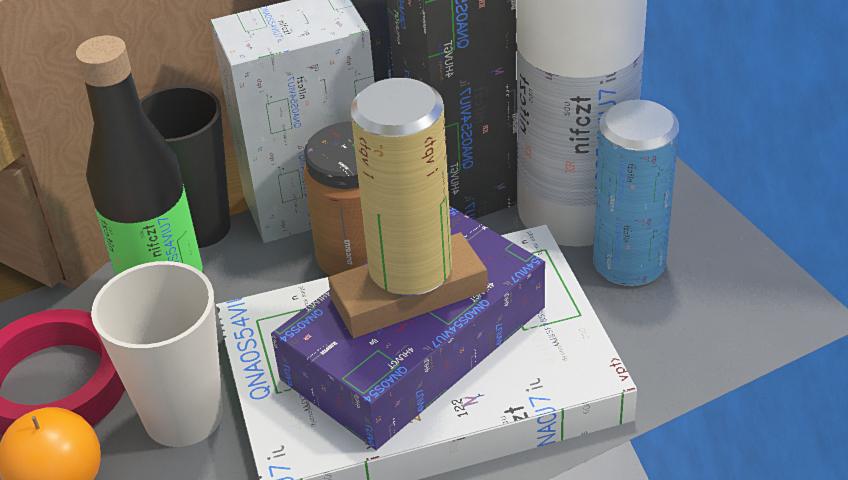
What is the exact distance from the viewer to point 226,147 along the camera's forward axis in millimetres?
1085

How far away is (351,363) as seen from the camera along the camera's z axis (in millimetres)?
813

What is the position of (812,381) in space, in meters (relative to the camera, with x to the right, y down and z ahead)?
(0.372, 0.135, 1.262)

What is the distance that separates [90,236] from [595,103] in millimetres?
384

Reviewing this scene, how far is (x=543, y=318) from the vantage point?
895mm

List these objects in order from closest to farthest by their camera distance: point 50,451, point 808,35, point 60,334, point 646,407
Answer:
point 50,451 → point 646,407 → point 60,334 → point 808,35

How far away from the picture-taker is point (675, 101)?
145.8 centimetres

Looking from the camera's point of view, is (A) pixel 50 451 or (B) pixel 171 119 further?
(B) pixel 171 119

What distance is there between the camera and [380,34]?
1.014m

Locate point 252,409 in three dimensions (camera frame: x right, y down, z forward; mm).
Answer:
(-110, 109, 849)

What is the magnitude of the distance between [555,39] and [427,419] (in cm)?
26.3

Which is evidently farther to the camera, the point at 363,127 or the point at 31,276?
the point at 31,276

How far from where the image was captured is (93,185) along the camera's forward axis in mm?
853

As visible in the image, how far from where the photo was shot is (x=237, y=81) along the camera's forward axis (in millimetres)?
909

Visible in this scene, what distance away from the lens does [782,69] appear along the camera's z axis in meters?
1.182

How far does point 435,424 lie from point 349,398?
6.3cm

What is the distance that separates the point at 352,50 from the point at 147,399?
28.1 cm
